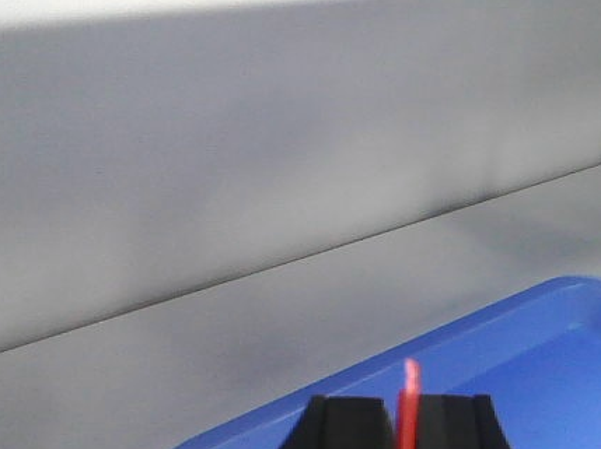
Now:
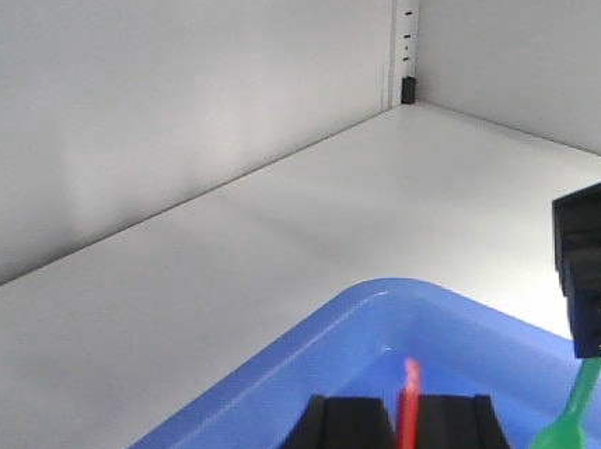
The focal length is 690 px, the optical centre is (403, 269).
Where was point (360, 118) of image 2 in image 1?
[581, 165]
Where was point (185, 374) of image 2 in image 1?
[432, 319]
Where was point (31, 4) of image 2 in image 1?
[372, 66]
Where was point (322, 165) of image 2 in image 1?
[544, 199]
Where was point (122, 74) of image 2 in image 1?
[415, 116]
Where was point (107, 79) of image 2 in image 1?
[406, 118]
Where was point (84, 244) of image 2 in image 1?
[369, 230]
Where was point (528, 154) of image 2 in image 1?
out of view
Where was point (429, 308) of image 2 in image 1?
out of view
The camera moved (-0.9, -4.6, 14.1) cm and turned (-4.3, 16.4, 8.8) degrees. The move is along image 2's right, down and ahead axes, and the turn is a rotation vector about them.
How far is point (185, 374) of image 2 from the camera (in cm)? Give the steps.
Match in image 1: (432, 319)
Lens distortion: small
Without the rotation = (432, 319) rotated by (4.3, -16.4, -8.8) degrees = (236, 278)
Parallax in y = 278 − 374 = -96 px
Pixels from centre = 278 − 269 = 9 px
Depth = (focal length × move down − pixels from centre × move ahead) / parallax = (690 × (-4.6) − 9 × 14.1) / (-96) = (-3174 − 126.9) / (-96) = -3300.9 / (-96) = 34.4 cm
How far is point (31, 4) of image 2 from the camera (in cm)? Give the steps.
Match in image 1: (372, 66)
Lens distortion: small
Without the rotation = (372, 66) rotated by (4.3, -16.4, -8.8) degrees = (124, 17)
Parallax in x = 124 − 31 = 93 px
Pixels from centre = 124 − 403 = -279 px
Depth = (focal length × move right − pixels from centre × move ahead) / parallax = (690 × (-0.9) − (-279) × 14.1) / 93 = (-621 − (-3933.9)) / 93 = 3312.9 / 93 = 35.6 cm
